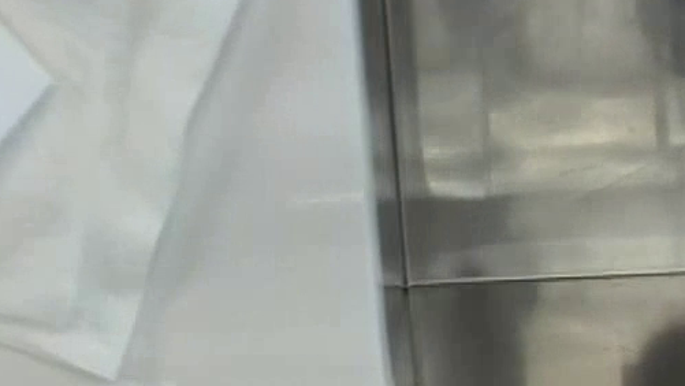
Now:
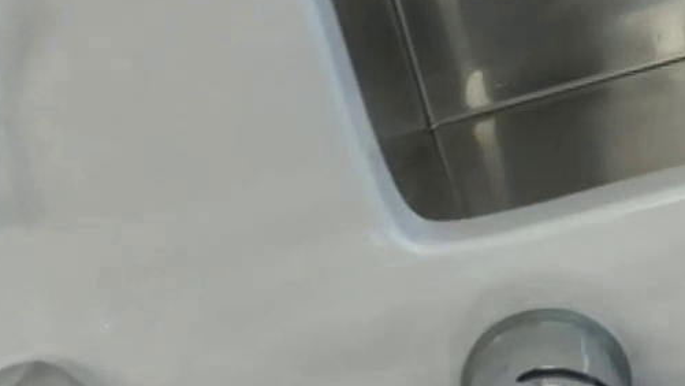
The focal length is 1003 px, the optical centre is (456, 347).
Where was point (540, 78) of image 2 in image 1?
[491, 270]
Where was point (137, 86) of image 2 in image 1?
[245, 317]
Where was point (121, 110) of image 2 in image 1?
[230, 328]
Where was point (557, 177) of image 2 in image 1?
[498, 383]
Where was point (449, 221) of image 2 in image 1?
out of view
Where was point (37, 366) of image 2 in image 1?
out of view
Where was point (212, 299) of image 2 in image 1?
out of view
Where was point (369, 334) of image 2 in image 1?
out of view
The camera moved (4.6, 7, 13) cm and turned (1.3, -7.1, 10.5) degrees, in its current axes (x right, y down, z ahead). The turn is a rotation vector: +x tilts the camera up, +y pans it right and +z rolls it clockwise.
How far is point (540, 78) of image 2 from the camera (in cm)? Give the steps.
In image 1: (491, 270)
Lens distortion: small
Without the rotation = (491, 270) rotated by (-1.3, 7.1, -10.5) degrees = (603, 275)
Shift in y = 275 - 78 = 197 px
Pixels from centre = 275 - 347 = -72 px
Depth = (focal length · move down - pixels from centre · move ahead) / shift = (1003 · 7 - (-72) · 13) / 197 = (7021 - (-936)) / 197 = 7957 / 197 = 40.4 cm
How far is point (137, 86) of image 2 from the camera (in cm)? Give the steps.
In image 1: (245, 317)
Lens distortion: small
Without the rotation = (245, 317) rotated by (-1.3, 7.1, -10.5) degrees = (372, 367)
Shift in y = 367 - 86 = 281 px
Pixels from centre = 367 - 347 = 20 px
Depth = (focal length · move down - pixels from centre · move ahead) / shift = (1003 · 7 - 20 · 13) / 281 = (7021 - 260) / 281 = 6761 / 281 = 24.1 cm
